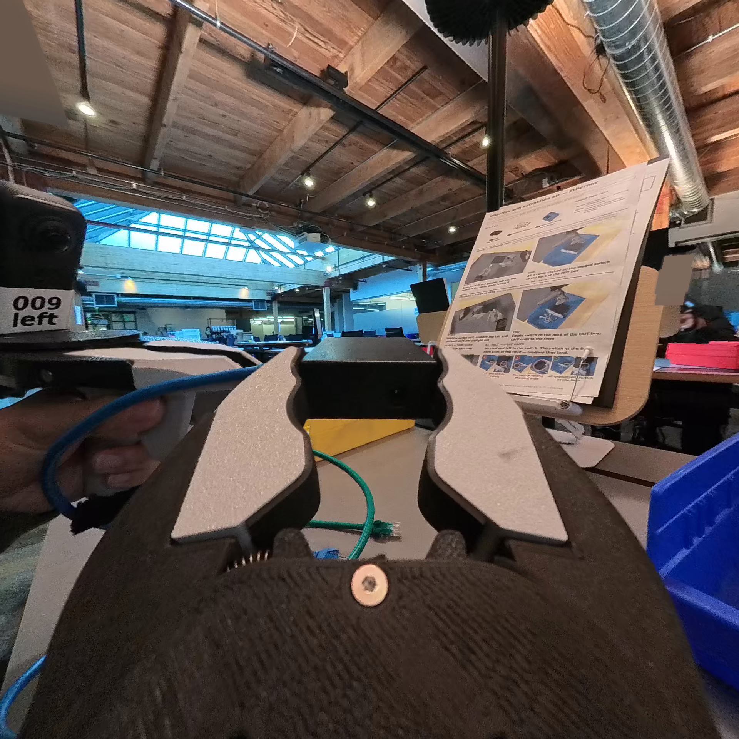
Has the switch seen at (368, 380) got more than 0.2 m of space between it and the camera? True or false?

false

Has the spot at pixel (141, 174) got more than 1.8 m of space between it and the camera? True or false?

true

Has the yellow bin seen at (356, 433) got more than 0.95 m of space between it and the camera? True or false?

false

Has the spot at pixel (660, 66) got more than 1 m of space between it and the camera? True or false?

true

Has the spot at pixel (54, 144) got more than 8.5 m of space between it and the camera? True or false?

false

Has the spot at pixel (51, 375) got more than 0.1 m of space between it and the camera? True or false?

true

